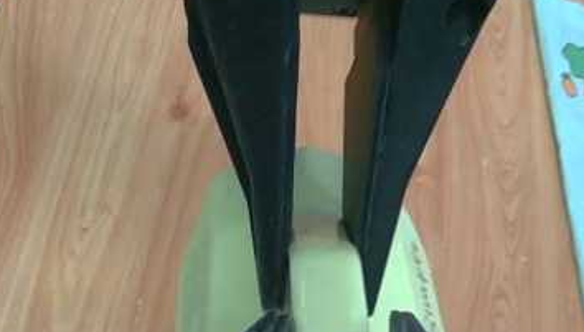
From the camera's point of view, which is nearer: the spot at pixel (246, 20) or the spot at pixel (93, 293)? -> The spot at pixel (246, 20).
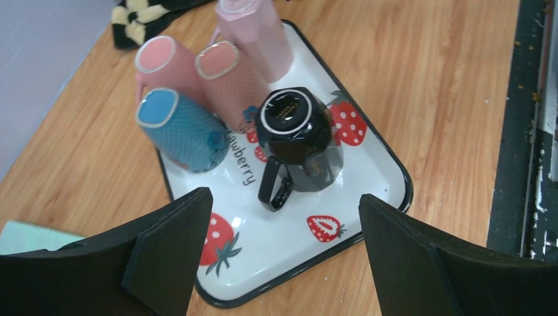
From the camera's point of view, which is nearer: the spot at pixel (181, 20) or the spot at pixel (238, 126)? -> The spot at pixel (238, 126).
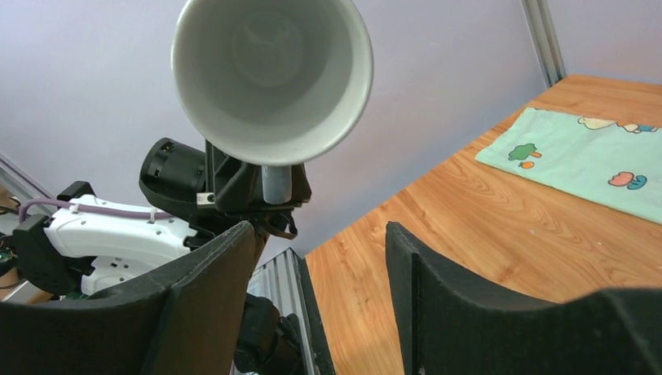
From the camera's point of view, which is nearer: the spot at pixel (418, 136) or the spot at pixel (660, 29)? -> The spot at pixel (660, 29).
